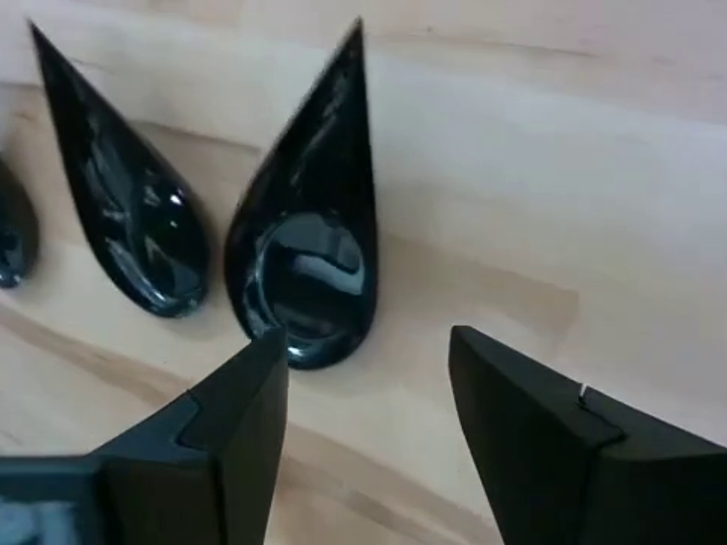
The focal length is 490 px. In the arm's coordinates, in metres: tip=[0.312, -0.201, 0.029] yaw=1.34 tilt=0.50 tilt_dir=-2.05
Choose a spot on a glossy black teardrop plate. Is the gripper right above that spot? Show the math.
Glossy black teardrop plate: pixel (300, 249)
Going straight down, the gripper lands at: (426, 310)
Gap right in the picture ≈ -0.033 m
Gap up in the picture ≈ 0.017 m
Picture right, in the arm's axes = (cos(yaw), sin(yaw)) = (cos(1.34), sin(1.34)) = (0.229, 0.973)
Picture up, in the arm's axes = (-sin(yaw), cos(yaw)) = (-0.973, 0.229)
Move = gap right · picture right + gap up · picture up = -0.033 · (0.229, 0.973) + 0.017 · (-0.973, 0.229) = (-0.024, -0.028) m
Target = tip + move = (0.312, -0.201) + (-0.024, -0.028) = (0.288, -0.229) m
Distance to move = √((-0.024)² + (-0.028)²) = 0.037 m
Lined up (within 0.02 m)? 0.037 ≥ 0.02, so no
